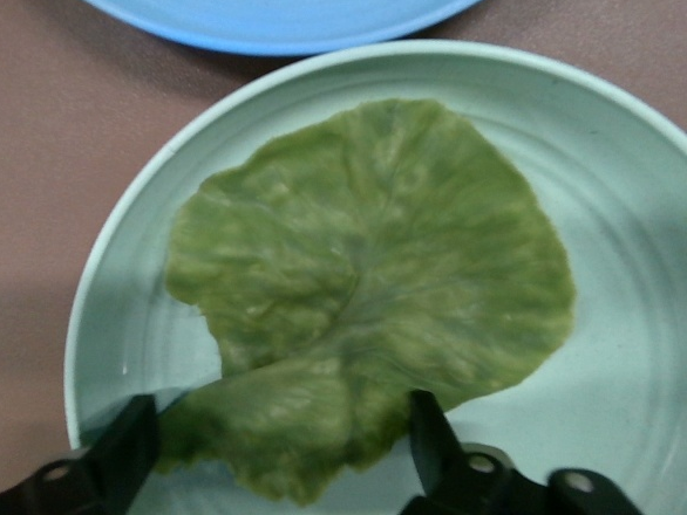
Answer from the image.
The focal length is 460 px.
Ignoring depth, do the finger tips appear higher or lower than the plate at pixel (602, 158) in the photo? lower
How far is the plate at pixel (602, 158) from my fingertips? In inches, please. approx. 5.0 in
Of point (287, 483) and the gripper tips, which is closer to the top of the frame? the gripper tips
